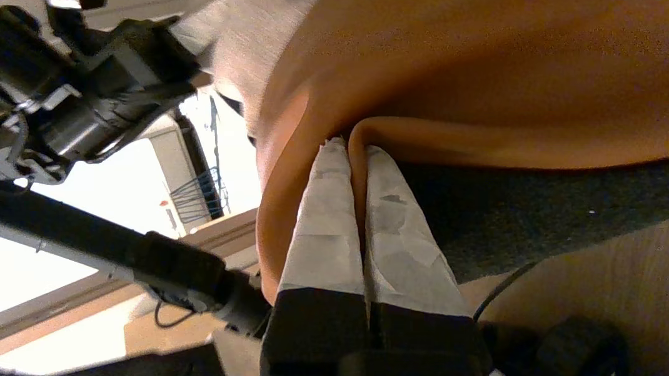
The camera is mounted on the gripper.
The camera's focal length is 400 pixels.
Tell which is farther away: point <576, 287> or point <109, 349>. Answer: point <109, 349>
please estimate depth for point <99, 330>
(in centimetres) Just the number. Answer: 137.9
Quick one: point <74, 313> nearer the lens than point <594, 322>? Answer: No.
